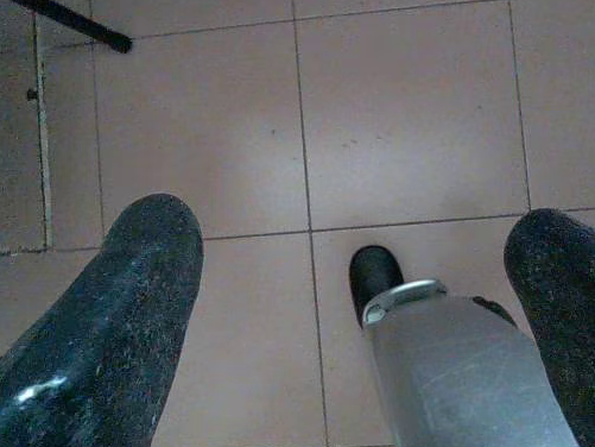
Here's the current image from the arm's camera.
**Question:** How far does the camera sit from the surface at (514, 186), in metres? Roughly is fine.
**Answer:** 0.61

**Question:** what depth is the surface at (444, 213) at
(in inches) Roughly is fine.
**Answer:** 24

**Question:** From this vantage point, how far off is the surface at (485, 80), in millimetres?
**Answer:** 610

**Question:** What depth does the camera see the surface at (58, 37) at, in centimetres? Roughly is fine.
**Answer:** 67

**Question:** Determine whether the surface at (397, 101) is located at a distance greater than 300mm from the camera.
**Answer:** Yep

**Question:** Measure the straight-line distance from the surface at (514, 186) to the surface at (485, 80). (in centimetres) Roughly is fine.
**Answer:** 15

